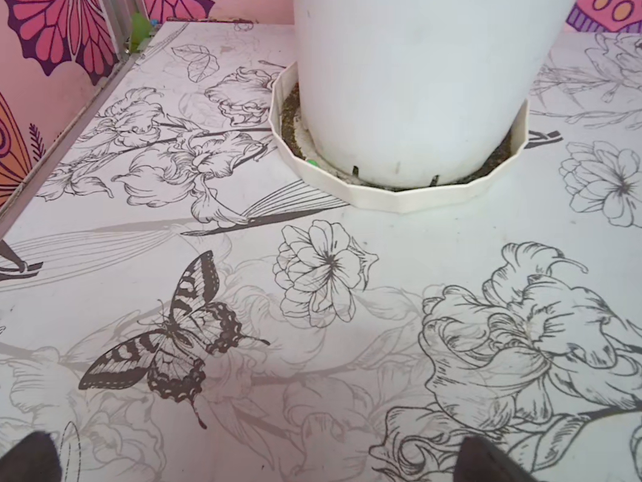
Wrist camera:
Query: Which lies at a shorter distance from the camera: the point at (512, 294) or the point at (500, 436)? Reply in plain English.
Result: For the point at (512, 294) versus the point at (500, 436), closer to the camera is the point at (500, 436).
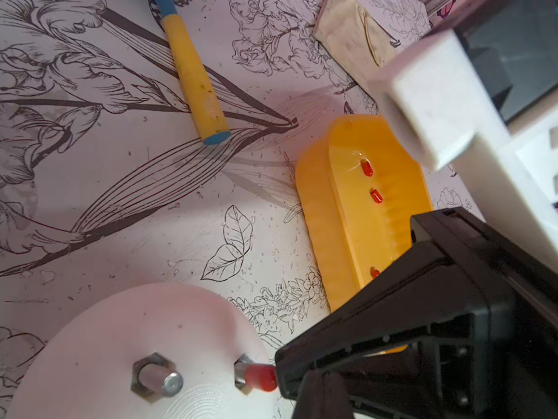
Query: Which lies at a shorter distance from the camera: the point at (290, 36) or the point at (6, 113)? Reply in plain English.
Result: For the point at (290, 36) versus the point at (6, 113), closer to the camera is the point at (6, 113).
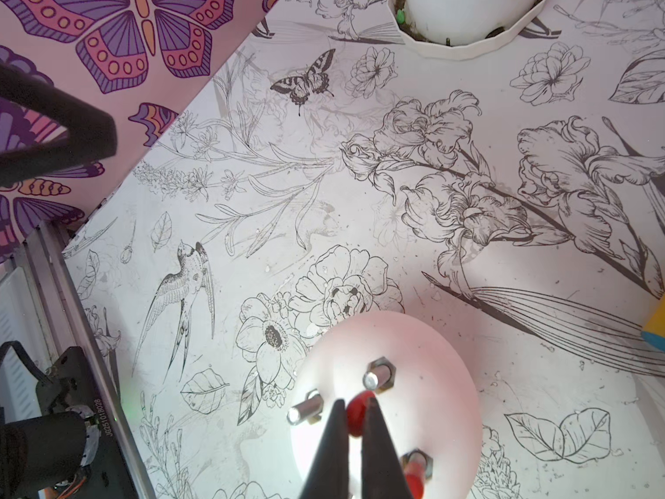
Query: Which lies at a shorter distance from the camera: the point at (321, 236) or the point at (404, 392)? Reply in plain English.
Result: For the point at (321, 236) versus the point at (404, 392), closer to the camera is the point at (404, 392).
